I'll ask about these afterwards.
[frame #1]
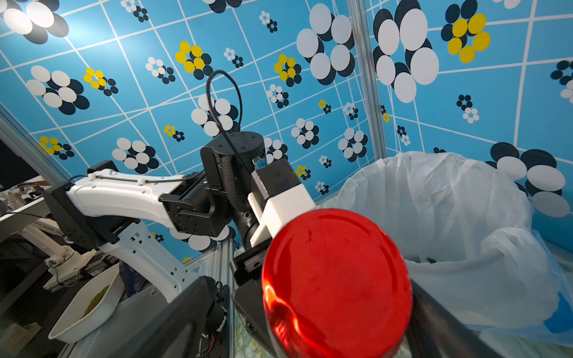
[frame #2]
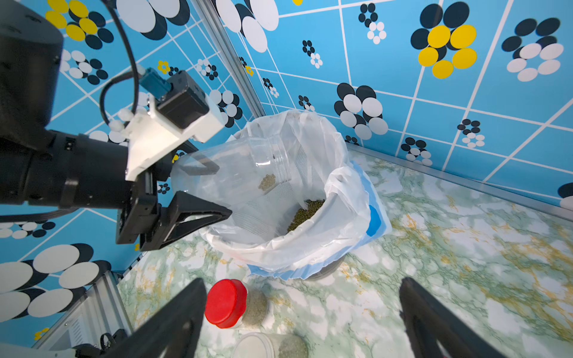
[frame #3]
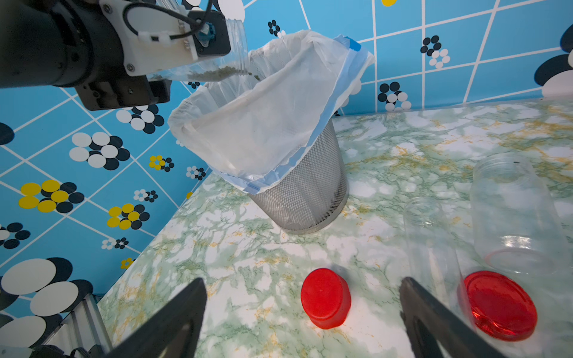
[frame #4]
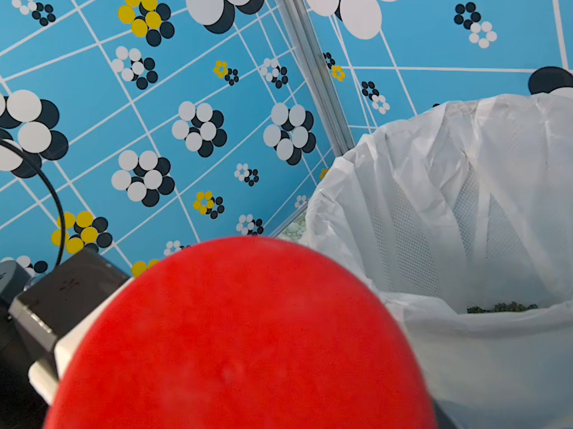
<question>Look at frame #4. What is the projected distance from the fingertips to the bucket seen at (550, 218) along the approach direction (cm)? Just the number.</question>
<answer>22.7</answer>
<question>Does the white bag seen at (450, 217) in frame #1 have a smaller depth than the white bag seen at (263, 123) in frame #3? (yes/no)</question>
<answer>no</answer>
